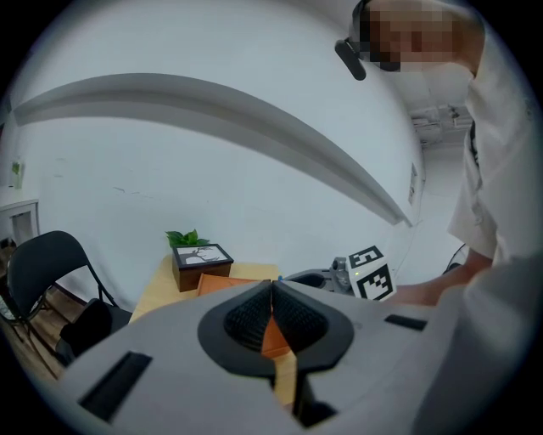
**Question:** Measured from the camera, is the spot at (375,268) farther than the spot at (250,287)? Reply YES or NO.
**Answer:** YES.

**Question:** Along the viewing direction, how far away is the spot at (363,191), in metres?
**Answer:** 1.007 m.

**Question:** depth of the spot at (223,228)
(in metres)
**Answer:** 0.626 m.

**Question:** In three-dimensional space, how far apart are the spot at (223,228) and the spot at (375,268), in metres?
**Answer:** 0.622 m.

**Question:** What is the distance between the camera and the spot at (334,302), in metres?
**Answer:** 0.066 m.

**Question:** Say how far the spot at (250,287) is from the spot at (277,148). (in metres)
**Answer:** 0.701 m.

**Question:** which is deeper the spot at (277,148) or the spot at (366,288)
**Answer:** The spot at (277,148).

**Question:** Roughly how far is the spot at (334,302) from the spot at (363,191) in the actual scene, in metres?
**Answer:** 1.267 m.

